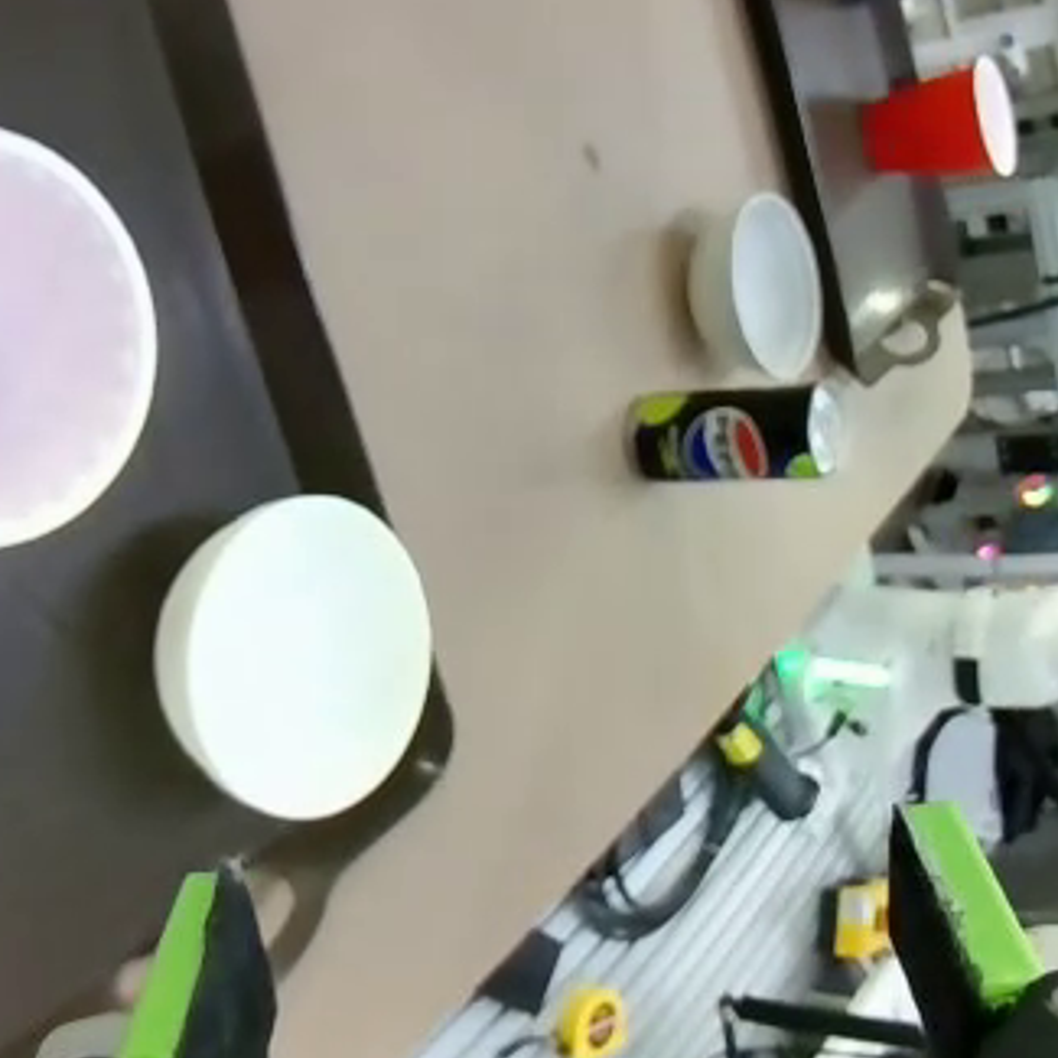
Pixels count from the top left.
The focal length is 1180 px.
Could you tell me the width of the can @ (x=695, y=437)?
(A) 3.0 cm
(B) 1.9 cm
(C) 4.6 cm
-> C
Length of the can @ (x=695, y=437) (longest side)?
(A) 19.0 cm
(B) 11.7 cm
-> B
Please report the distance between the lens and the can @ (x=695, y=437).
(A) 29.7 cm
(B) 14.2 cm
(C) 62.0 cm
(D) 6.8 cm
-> C
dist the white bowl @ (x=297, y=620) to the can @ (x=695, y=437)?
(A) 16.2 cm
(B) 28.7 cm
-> B
